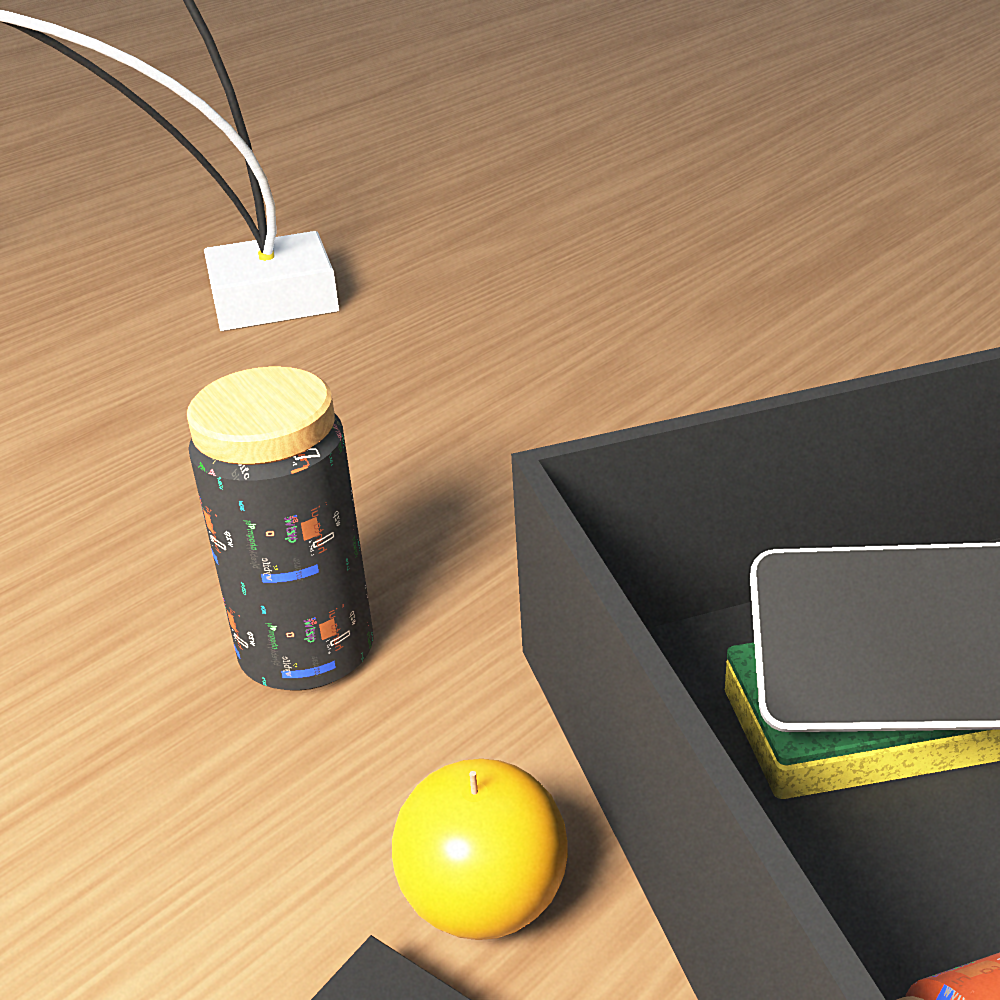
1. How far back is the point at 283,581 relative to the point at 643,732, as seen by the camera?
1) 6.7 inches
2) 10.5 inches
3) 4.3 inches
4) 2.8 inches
3) 4.3 inches
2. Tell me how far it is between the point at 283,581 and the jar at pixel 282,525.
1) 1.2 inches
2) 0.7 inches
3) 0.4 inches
1) 1.2 inches
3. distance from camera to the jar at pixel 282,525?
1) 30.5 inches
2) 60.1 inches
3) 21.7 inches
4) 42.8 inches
3) 21.7 inches
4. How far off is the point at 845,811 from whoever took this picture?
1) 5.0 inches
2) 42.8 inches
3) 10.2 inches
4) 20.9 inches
4) 20.9 inches
